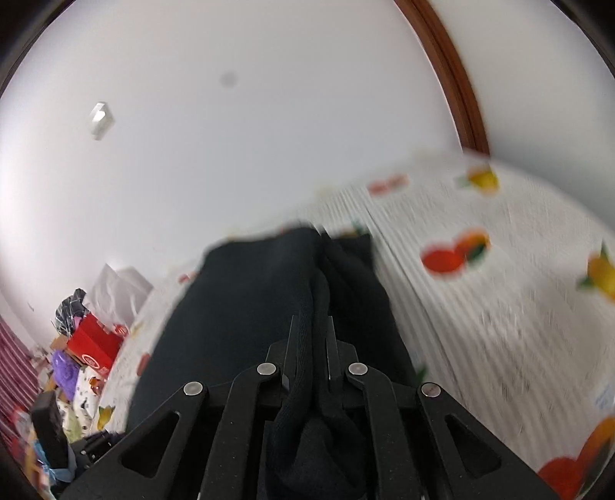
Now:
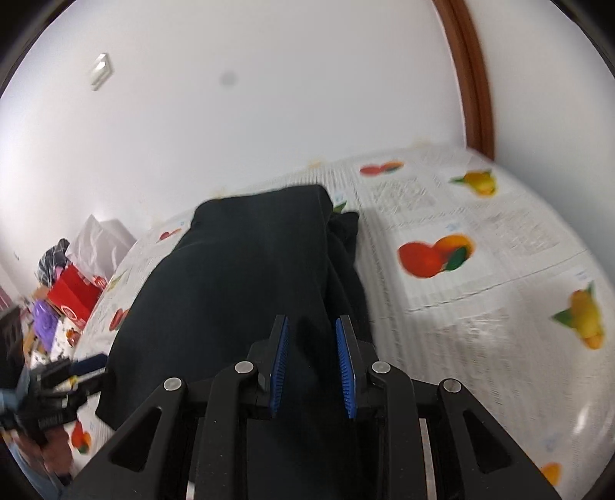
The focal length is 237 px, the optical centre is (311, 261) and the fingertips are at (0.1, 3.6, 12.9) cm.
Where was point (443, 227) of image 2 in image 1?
[457, 227]
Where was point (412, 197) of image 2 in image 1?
[422, 205]
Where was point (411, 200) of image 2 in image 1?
[422, 208]
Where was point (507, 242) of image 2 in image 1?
[519, 229]
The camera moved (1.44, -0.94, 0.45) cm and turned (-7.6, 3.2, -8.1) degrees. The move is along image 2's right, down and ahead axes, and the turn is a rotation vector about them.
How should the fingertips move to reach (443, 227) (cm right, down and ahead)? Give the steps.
Match in image 1: (457, 227)
Lens distortion: too large to triangulate
Depth ~ 23.7 cm
Right of the camera ~ 15.0 cm
Down from the camera ~ -3.8 cm
Offset = (right, down, depth) - fingertips = (15.0, -3.8, 23.7) - (0.1, 3.6, 12.9) = (14.9, -7.4, 10.8) cm
Between the fingers? no
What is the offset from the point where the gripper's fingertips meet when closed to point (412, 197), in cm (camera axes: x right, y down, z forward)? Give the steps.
Match in image 1: (422, 205)
Lens distortion: too large to triangulate
Depth ~ 29.7 cm
Right of the camera ~ 13.9 cm
Down from the camera ~ -8.8 cm
Offset = (right, down, depth) - fingertips = (13.9, -8.8, 29.7) - (0.1, 3.6, 12.9) = (13.8, -12.4, 16.8) cm
Between the fingers? no
